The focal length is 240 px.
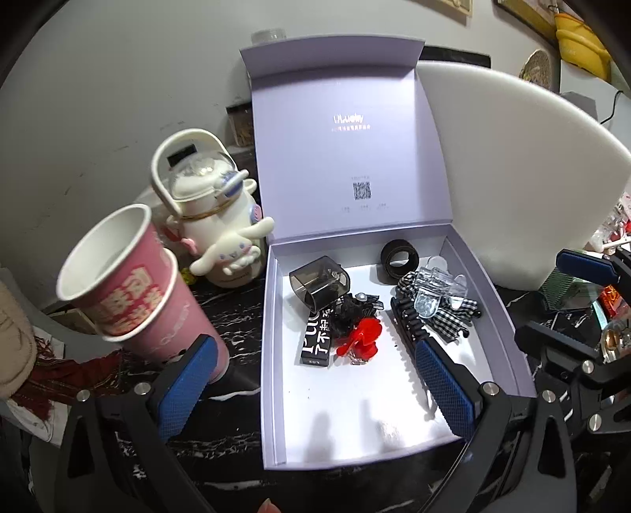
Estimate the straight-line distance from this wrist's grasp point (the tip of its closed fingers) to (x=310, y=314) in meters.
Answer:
0.113

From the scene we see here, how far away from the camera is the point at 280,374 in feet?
0.703

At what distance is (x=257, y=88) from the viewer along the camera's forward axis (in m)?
0.241

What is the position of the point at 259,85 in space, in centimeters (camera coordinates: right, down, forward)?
(-7.1, -23.1, 24.0)

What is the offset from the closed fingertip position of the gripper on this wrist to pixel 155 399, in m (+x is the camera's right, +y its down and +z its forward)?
(-0.053, 0.009, -0.072)

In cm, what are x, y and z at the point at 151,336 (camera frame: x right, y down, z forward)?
(-10.9, 4.6, 13.0)

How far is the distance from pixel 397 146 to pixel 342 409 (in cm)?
28.4

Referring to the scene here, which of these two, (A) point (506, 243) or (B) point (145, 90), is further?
(B) point (145, 90)

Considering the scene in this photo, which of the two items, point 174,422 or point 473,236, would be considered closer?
point 174,422

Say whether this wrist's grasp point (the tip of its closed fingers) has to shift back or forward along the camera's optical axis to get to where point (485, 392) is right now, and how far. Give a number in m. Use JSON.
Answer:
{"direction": "back", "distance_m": 0.069}

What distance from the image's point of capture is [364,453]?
0.163 metres

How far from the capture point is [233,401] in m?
0.208

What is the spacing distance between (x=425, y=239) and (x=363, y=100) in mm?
189

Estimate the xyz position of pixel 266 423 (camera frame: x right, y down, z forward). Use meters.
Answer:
(-0.035, 0.115, 0.149)

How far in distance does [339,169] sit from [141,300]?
9.00 inches

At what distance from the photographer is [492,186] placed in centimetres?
20.9

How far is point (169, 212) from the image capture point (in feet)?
0.763

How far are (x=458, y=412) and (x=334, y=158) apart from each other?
257 mm

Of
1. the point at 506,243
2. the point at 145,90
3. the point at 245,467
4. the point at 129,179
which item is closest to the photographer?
the point at 245,467

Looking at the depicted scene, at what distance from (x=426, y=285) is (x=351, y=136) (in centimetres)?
18.4

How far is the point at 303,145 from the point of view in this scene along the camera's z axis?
25.0cm

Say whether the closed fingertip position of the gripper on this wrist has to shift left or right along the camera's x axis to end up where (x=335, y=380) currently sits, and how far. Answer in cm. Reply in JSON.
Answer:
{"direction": "right", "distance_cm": 2.0}

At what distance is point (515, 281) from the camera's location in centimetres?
23.9

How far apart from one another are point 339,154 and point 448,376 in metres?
0.243

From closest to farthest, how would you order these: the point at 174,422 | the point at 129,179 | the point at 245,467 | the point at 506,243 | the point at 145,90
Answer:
the point at 174,422 → the point at 245,467 → the point at 506,243 → the point at 145,90 → the point at 129,179

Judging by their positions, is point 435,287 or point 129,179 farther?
point 129,179

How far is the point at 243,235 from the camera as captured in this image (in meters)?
0.237
